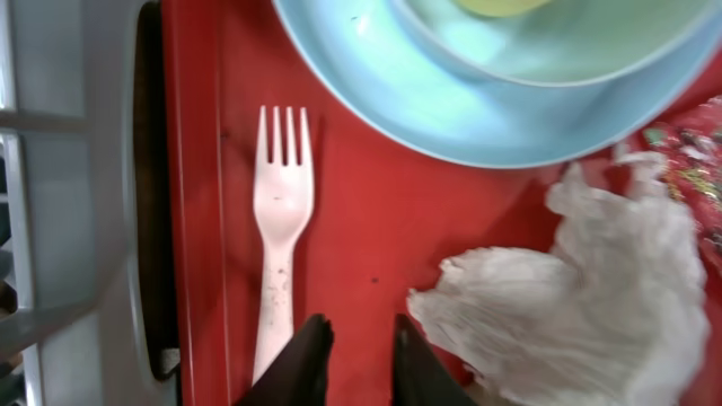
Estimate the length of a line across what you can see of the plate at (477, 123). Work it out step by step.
Physical size ≈ 14.0 cm
Opposite edges: (319, 78), (679, 94)
Size in pixels = √((679 - 319)² + (94 - 78)²) = 360 px
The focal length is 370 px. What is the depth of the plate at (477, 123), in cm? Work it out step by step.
Distance from the camera = focal length × physical size / size in pixels = 370 × 14.0 / 360 = 14.4 cm
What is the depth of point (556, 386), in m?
0.126
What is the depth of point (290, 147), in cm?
15.6
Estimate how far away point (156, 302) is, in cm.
14.6
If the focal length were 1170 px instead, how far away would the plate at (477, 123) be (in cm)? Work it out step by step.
Distance from the camera = focal length × physical size / size in pixels = 1170 × 14.0 / 360 = 45.5 cm
